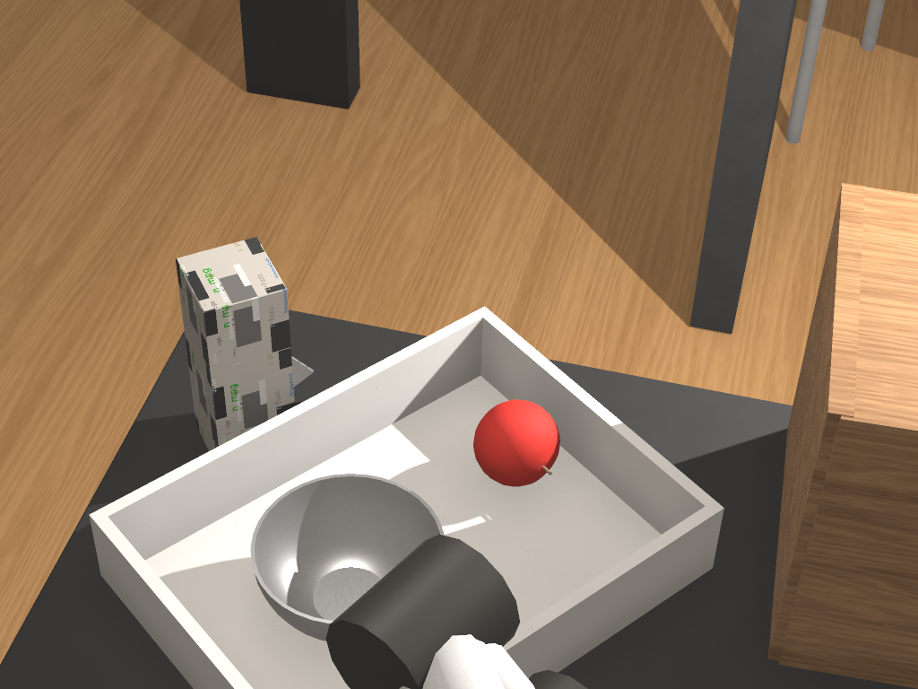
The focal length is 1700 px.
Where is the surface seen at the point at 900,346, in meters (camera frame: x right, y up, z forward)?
(0.310, -0.002, 1.190)

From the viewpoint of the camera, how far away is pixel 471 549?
3.377ft

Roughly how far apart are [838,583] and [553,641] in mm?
216

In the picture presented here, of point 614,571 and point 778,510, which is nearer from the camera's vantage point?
point 614,571

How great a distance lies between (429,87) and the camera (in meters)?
3.358

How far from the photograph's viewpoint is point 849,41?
3.507 m

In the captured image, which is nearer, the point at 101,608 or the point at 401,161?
the point at 101,608

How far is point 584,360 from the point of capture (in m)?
2.800

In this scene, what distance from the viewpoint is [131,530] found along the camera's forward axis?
4.440 feet

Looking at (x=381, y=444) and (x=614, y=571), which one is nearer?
(x=614, y=571)

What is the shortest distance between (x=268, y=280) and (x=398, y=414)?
0.697 feet

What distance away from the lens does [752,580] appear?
1.387m

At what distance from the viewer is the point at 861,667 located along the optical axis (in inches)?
51.53

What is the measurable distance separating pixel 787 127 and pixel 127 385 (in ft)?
4.442

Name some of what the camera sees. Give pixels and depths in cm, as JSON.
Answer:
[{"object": "bowl", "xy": [334, 545], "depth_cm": 138.6}]

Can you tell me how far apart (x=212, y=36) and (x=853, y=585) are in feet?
8.196

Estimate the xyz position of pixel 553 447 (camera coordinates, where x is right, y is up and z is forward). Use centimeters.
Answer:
(7.9, -8.6, 142.0)

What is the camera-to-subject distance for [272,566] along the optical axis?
1.347m
